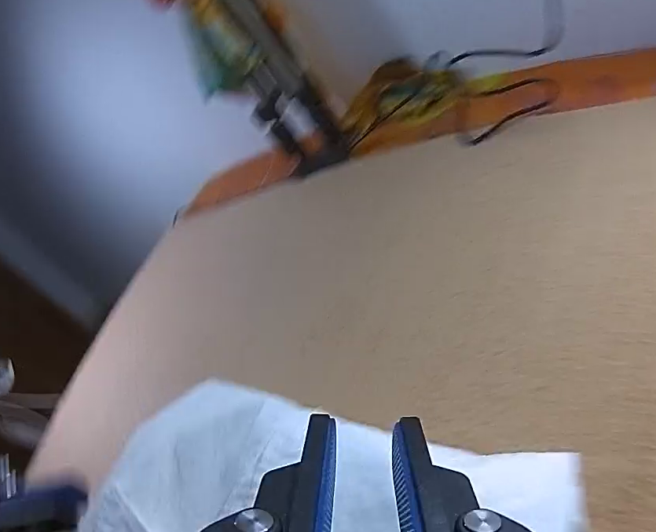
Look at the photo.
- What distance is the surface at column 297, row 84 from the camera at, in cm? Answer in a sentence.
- Relative to the camera, the surface at column 297, row 84 sits at a depth of 44.0 centimetres.
